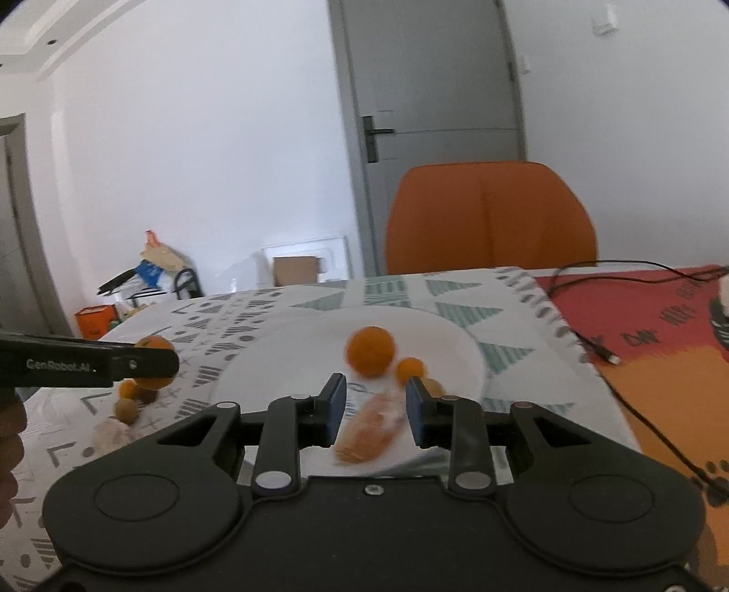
Query: Next: pixel [272, 293] or pixel [352, 191], which is closer to the camera?
Result: pixel [272, 293]
Query: Does pixel [320, 257] or pixel [472, 219] sit farther from the camera?
Result: pixel [320, 257]
Query: Estimate the camera's range to pixel [345, 43].
Result: 1.32 meters
Query: Which is more close to camera, pixel [402, 181] or pixel [106, 301]?
Result: pixel [402, 181]
